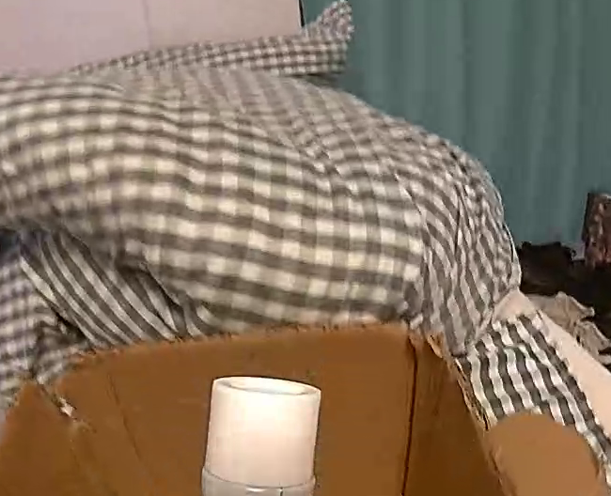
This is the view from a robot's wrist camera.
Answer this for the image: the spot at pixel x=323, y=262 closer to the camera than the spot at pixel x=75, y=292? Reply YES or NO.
YES

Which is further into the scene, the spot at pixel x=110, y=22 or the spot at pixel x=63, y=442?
the spot at pixel x=110, y=22

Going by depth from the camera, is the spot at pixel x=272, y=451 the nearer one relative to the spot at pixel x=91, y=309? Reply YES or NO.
YES

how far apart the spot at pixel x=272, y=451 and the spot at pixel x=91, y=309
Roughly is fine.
0.36 meters

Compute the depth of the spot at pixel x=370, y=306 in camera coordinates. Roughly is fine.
0.35 meters

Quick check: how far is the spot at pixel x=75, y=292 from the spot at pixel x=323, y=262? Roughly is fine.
0.20 meters

